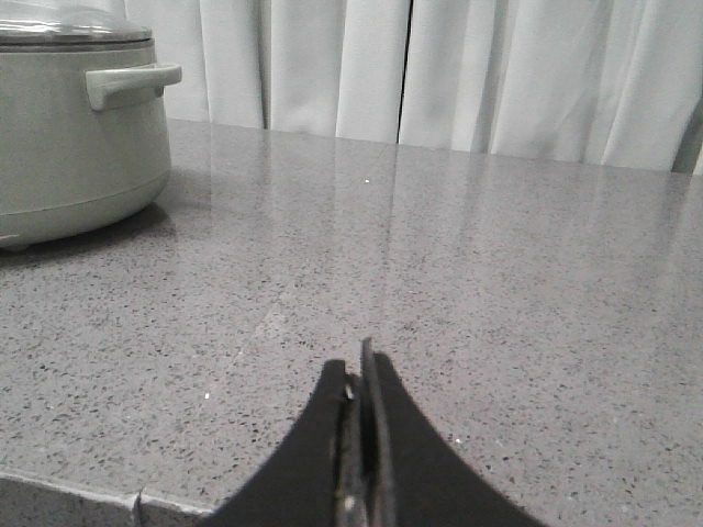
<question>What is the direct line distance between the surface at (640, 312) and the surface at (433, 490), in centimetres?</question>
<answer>around 33.9 centimetres</answer>
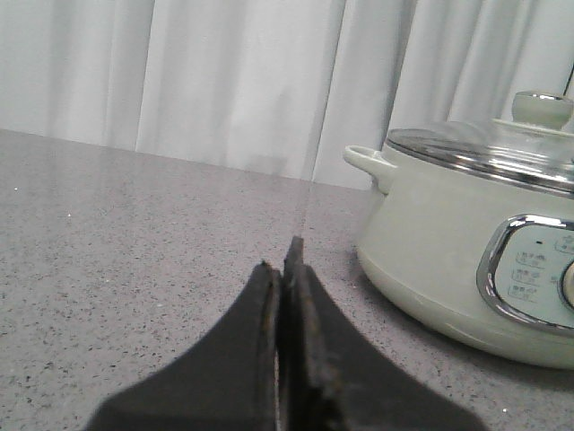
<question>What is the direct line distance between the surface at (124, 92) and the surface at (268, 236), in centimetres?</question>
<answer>around 42.6 centimetres</answer>
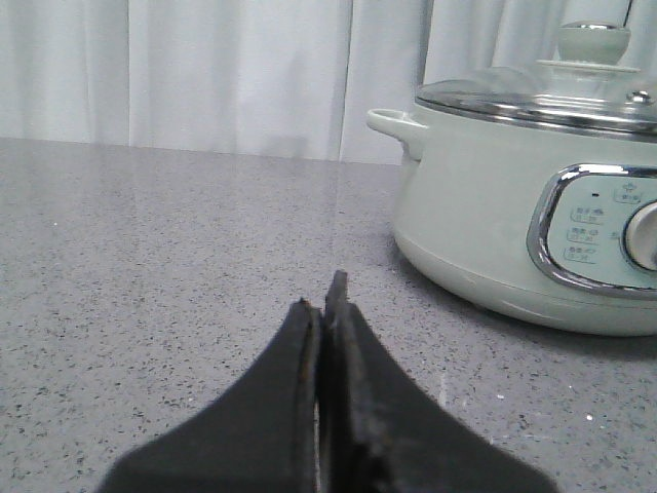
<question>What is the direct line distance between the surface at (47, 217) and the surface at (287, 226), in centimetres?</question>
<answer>around 22.0 centimetres</answer>
